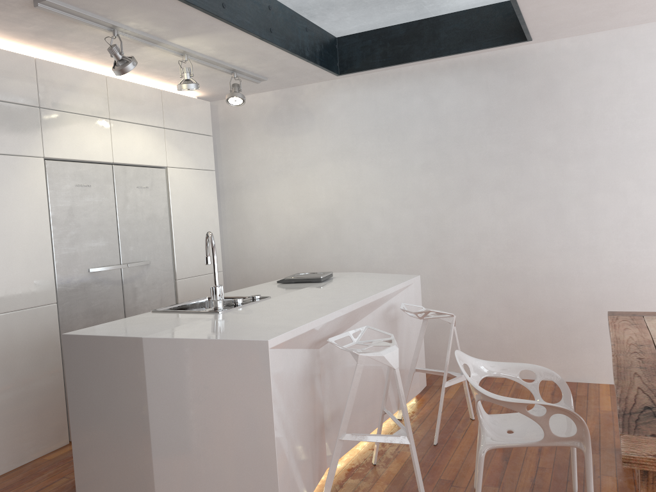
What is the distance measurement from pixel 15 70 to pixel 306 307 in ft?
7.45

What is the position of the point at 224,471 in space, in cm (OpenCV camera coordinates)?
(-42, 90, 228)

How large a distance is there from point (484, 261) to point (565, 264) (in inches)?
22.9

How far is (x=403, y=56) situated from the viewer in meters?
4.44

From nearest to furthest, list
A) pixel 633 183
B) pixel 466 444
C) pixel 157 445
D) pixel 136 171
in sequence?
pixel 157 445
pixel 466 444
pixel 633 183
pixel 136 171

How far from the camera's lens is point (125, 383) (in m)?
2.35

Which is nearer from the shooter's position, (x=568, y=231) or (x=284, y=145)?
(x=568, y=231)

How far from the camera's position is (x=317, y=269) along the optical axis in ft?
16.6

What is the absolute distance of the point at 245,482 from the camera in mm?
2273

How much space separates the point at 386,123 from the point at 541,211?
141 centimetres

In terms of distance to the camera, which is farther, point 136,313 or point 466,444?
point 136,313

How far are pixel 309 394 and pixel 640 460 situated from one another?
1.59 metres

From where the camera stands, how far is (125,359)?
234cm

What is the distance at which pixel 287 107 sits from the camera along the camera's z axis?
5.06 metres

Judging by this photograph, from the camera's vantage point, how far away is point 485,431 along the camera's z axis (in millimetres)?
2369

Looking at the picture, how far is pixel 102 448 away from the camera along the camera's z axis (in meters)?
2.43

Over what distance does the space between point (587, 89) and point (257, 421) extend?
3307mm

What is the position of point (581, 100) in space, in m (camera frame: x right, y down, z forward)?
(1.81, -1.04, 4.05)

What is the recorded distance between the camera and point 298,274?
13.3 ft

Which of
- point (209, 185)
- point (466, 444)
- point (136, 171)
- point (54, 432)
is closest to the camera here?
point (466, 444)

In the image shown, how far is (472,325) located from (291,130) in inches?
90.1

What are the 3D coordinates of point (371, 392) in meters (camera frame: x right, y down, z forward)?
(0.26, 0.87, 3.36)

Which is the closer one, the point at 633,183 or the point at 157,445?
the point at 157,445
